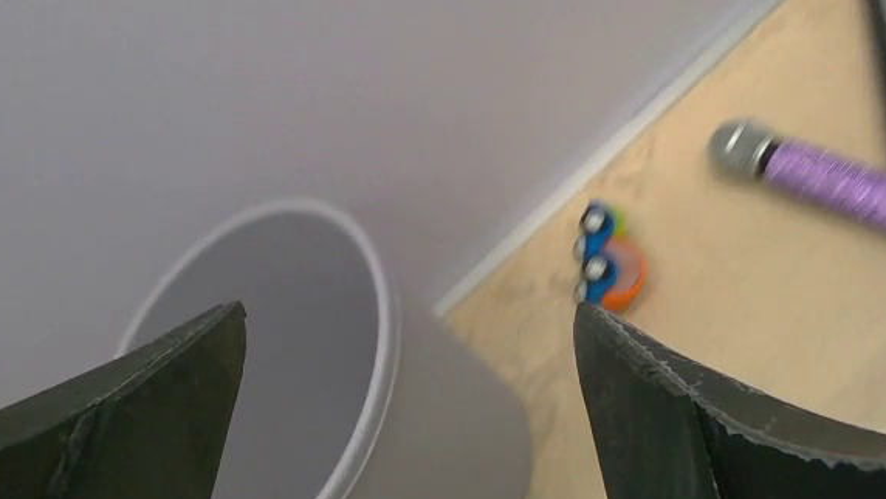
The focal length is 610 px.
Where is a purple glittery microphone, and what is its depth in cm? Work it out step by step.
Position in the image: (875, 199)
Edges: (814, 201), (831, 153)
Size in the image = sqrt((831 - 814)^2 + (201 - 153)^2) = 51 px
True size: about 4.2 cm
Distance = focal length * true size / size in the image = 610 * 4.2 / 51 = 50.2 cm
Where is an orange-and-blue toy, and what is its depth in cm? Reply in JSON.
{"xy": [611, 281], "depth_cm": 51.9}
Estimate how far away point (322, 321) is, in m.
0.51
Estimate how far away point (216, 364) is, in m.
0.13
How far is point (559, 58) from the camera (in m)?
0.57
